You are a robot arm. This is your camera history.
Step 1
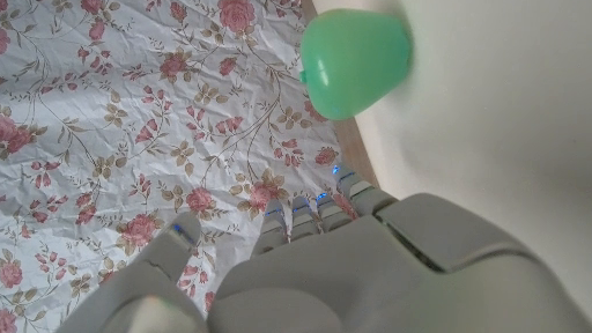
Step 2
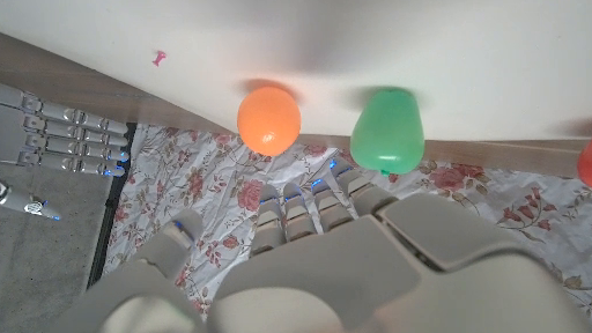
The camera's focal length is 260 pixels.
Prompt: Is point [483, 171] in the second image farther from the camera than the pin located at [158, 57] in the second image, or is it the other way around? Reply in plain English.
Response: Point [483, 171] in the second image, it's more distant.

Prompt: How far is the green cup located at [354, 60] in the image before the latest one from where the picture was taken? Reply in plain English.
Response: I'd say 6.4 inches.

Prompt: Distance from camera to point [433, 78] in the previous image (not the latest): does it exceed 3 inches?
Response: yep

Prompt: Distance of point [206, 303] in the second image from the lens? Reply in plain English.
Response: Estimated at 26.4 inches.

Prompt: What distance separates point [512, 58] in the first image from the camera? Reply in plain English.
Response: Estimated at 4.3 inches.

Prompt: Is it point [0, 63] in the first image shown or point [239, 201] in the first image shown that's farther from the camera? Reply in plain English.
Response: It's point [0, 63] in the first image shown.

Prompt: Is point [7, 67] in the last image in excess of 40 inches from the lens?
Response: nope

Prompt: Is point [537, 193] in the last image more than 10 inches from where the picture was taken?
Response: yep

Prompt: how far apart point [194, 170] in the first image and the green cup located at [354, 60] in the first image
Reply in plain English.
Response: That's roughly 16.4 inches.

